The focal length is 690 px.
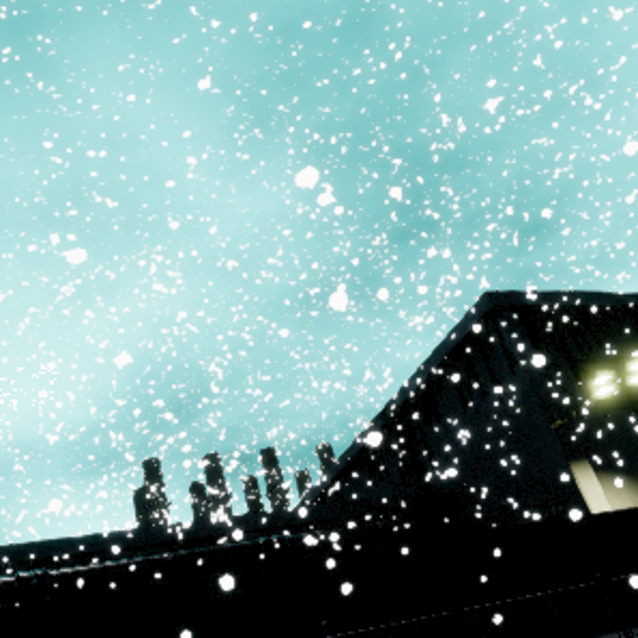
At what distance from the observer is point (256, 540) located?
29.5m

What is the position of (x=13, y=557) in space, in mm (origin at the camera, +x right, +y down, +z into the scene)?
(-12124, 9613, 25844)

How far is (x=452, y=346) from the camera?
104 feet

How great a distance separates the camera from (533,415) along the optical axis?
27850 millimetres

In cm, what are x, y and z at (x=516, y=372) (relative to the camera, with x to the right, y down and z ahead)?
(802, 248, 2877)

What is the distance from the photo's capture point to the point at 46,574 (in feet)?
83.0

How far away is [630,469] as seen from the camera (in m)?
27.8

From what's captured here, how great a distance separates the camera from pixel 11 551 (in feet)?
85.2

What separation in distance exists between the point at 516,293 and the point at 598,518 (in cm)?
1590

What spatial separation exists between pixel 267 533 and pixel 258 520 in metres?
0.99

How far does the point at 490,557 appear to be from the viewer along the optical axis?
45.3 ft

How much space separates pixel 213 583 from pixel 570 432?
19.3 meters

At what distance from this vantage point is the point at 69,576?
2557cm

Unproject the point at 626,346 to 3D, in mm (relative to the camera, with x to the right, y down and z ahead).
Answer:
(13862, 1579, 32246)

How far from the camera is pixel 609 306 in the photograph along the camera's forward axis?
3216 cm
